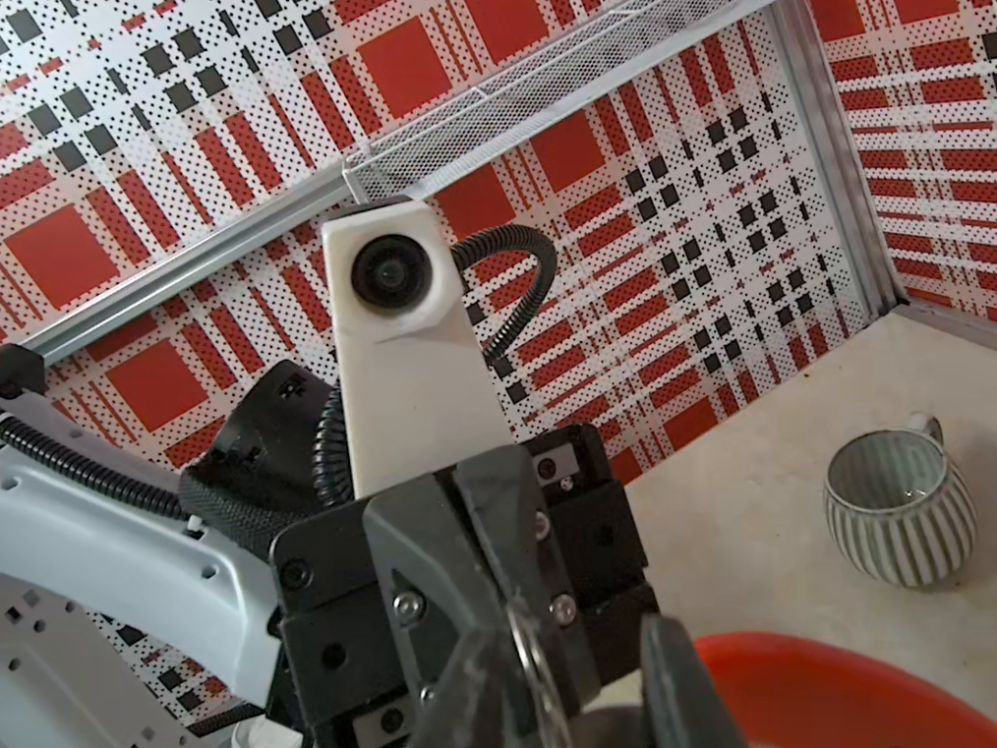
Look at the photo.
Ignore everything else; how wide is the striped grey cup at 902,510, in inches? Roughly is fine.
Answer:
I'd say 4 in.
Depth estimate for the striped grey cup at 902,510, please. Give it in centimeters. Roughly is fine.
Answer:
Approximately 45 cm.
